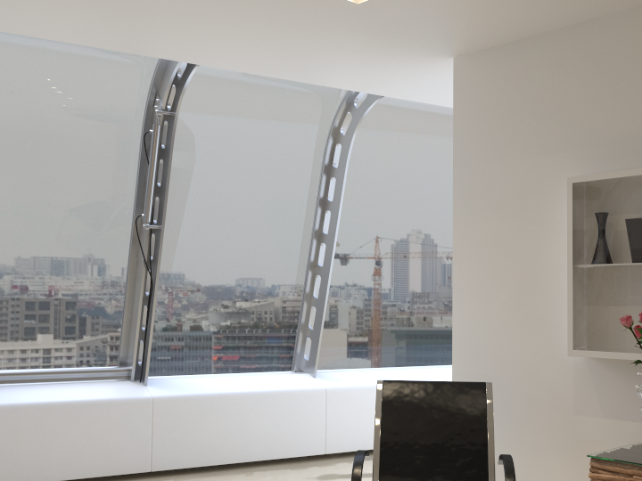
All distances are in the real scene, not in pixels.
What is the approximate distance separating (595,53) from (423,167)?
3383mm

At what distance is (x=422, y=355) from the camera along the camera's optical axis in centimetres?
801

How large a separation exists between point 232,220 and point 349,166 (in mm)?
1198

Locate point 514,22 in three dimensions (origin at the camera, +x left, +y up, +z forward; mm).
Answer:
(-1050, 1179, 4277)

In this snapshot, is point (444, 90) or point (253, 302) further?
point (253, 302)

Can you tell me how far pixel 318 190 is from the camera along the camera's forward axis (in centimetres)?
704

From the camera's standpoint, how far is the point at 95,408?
19.6ft

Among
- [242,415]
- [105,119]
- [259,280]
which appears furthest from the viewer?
[259,280]

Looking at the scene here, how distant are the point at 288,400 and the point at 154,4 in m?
3.69

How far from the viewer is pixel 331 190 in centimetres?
707

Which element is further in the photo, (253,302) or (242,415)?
(253,302)

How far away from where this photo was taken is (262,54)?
4.93 meters

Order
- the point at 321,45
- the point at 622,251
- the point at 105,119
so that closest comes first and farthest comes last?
1. the point at 622,251
2. the point at 321,45
3. the point at 105,119

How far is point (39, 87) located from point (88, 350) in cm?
208

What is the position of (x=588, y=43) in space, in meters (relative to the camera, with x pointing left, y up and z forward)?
(-1.43, 1.06, 4.21)

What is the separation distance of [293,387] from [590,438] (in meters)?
3.22

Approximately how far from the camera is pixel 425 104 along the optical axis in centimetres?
704

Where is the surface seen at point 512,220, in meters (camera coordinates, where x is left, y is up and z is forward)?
(-1.10, 0.11, 4.50)

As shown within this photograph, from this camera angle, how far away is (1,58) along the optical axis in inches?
219

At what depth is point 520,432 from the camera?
436 cm

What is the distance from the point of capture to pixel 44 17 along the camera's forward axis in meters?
4.37

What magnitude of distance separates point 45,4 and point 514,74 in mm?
2574

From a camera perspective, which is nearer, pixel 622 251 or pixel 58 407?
pixel 622 251
